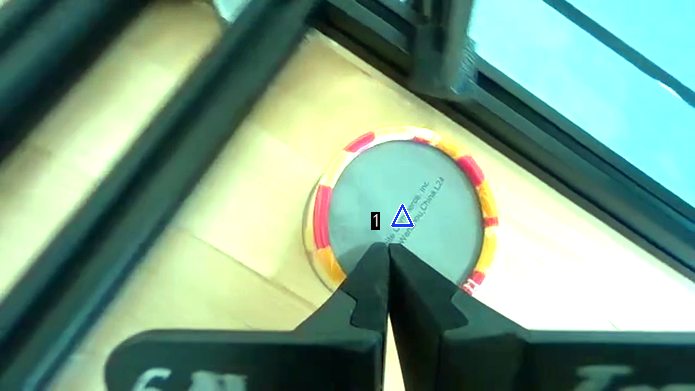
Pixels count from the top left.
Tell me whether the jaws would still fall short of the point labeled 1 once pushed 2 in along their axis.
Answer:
No
